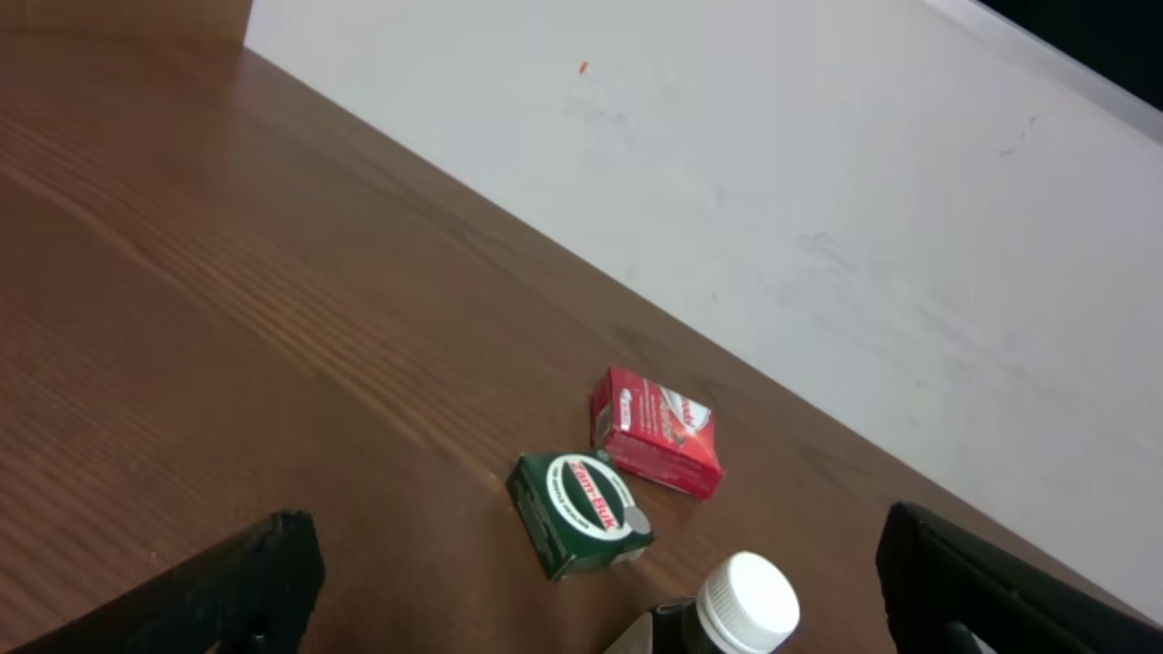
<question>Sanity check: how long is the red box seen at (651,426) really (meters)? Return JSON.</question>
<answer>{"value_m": 0.095}</answer>
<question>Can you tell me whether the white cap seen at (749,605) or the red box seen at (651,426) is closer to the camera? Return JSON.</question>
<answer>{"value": "white cap"}</answer>
